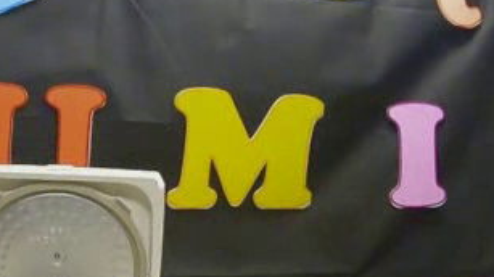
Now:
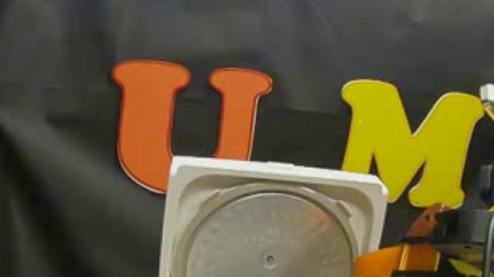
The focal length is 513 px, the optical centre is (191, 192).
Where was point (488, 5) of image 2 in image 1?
[326, 7]
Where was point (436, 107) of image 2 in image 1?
[273, 109]
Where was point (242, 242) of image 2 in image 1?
[29, 241]
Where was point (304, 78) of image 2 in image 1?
[139, 90]
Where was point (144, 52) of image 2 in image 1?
out of view
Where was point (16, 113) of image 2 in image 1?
out of view
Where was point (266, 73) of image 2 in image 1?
[100, 87]
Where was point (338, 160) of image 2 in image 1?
[171, 166]
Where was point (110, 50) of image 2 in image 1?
out of view
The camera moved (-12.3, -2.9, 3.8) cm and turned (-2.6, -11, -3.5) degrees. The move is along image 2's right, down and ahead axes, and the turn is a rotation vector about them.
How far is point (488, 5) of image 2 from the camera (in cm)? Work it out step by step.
Match in image 1: (326, 7)
Lens distortion: too large to triangulate
Depth by eye ≈ 94.5 cm
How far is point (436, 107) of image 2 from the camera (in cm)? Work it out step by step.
Match in image 1: (273, 109)
Lens distortion: too large to triangulate
Depth by eye ≈ 96.4 cm
